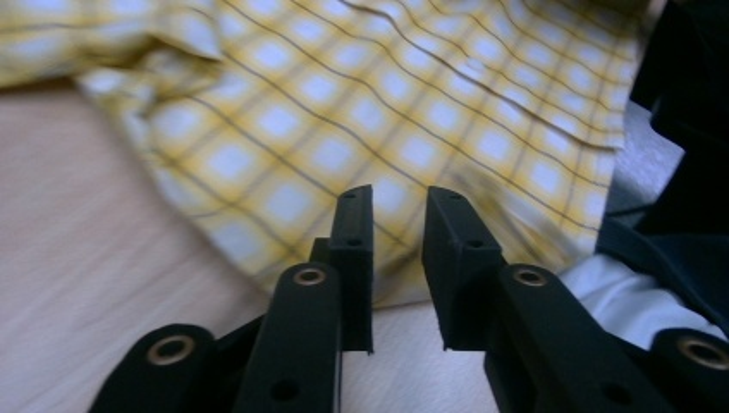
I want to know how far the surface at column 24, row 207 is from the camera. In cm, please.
Around 12.6 cm.

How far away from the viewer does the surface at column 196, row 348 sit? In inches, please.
That's 2.2 in.

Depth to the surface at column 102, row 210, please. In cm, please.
The depth is 13.1 cm.

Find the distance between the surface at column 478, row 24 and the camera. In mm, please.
The depth is 239 mm.

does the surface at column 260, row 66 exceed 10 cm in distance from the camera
yes

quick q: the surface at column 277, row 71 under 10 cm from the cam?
no

